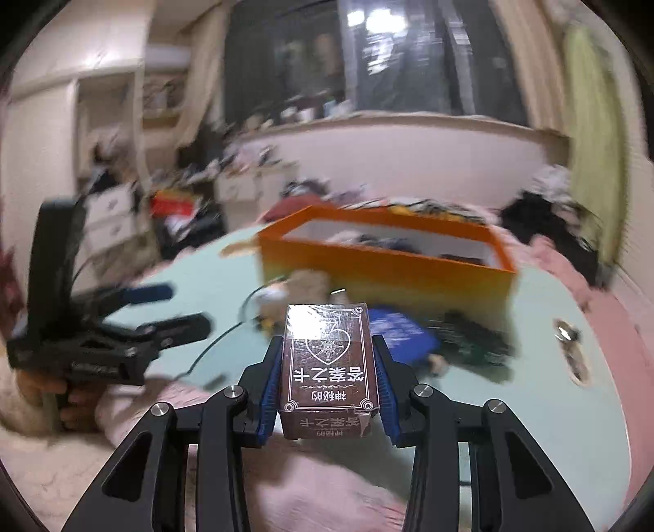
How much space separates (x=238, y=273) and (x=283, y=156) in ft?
5.496

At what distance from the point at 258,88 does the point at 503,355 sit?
230.7cm

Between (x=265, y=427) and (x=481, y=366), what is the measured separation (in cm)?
19.3

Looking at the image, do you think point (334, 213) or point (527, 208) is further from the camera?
point (527, 208)

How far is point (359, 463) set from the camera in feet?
0.397

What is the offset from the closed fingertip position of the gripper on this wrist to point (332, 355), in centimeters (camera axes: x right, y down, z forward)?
(0.2, -0.4, -2.8)

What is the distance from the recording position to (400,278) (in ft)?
0.722

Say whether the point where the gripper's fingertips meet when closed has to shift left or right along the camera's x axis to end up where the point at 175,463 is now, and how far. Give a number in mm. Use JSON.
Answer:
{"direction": "left", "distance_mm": 46}

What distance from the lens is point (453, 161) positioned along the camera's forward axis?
4.300 feet

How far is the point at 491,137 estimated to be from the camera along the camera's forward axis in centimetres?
112.6

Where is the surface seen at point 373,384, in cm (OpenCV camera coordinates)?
(1.9, 4.2, 9.1)

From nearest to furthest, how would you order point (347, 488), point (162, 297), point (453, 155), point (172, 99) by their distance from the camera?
point (347, 488)
point (162, 297)
point (453, 155)
point (172, 99)

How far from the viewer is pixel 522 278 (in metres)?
0.311

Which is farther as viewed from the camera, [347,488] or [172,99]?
[172,99]

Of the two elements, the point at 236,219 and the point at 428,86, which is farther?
the point at 236,219

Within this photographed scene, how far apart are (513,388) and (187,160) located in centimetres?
268.1

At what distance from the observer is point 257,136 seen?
5.784 ft

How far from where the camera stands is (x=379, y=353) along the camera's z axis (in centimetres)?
10.0

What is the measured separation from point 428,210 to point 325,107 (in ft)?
5.019

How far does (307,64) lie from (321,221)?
6.059 feet

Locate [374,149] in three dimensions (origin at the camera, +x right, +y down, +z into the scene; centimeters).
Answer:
(32.2, -83.8, 147.9)

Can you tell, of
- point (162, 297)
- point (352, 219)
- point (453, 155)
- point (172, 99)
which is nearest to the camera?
point (162, 297)

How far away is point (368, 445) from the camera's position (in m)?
0.133

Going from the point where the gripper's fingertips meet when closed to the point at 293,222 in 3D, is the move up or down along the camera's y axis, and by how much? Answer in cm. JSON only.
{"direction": "up", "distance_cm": 11.1}

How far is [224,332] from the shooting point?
242 mm

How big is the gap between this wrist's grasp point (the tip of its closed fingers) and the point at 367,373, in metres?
0.038

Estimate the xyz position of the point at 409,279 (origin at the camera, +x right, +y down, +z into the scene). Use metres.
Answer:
(0.076, 0.002, 0.217)
